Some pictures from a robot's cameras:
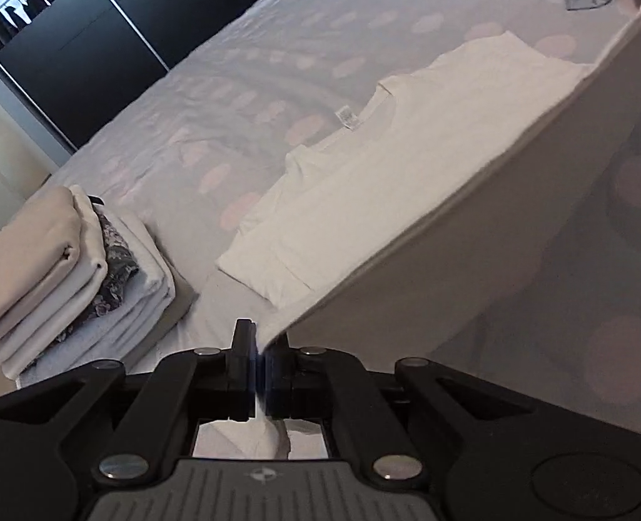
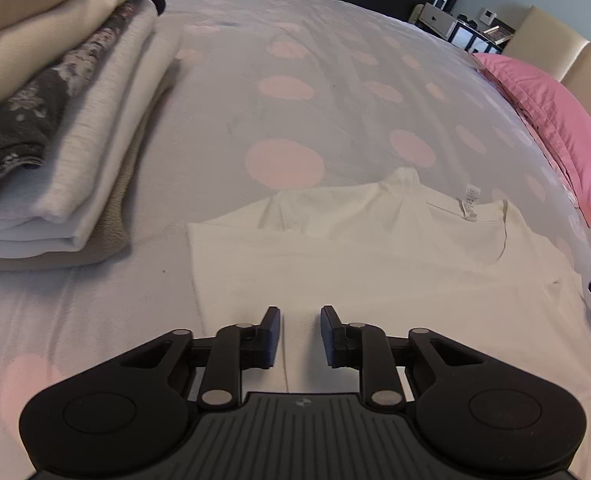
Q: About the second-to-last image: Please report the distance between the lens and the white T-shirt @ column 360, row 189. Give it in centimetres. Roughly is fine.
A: 56
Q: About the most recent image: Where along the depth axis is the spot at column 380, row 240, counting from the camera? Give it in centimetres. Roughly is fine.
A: 23
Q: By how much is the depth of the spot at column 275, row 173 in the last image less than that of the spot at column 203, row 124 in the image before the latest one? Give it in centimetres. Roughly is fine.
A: 73
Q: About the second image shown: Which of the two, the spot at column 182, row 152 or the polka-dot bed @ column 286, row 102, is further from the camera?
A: polka-dot bed @ column 286, row 102
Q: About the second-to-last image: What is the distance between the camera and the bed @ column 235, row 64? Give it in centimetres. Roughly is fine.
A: 116
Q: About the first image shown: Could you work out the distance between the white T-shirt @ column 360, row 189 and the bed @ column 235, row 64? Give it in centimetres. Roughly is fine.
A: 79
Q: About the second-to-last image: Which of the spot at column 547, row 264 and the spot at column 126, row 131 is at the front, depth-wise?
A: spot at column 547, row 264
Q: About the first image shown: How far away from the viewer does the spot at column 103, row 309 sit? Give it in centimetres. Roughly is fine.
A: 49
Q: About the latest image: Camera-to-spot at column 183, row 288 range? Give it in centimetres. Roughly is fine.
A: 17
